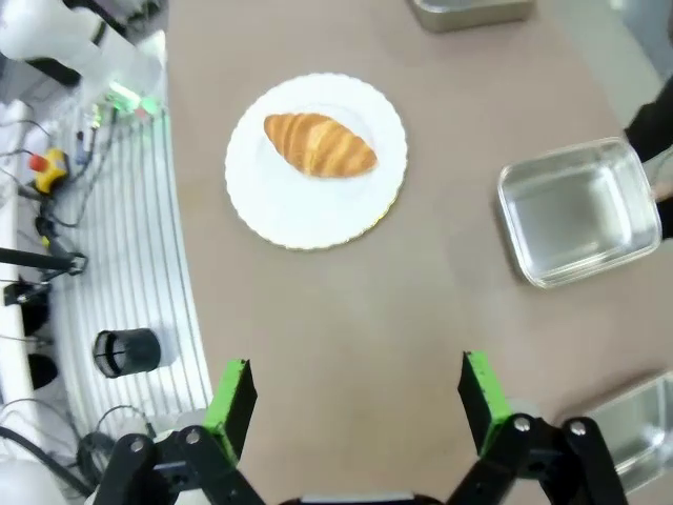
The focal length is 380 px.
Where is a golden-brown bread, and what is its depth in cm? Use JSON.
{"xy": [317, 144], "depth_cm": 39.9}
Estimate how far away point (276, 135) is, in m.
0.43
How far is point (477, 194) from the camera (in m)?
0.40
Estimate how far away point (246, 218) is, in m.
0.44
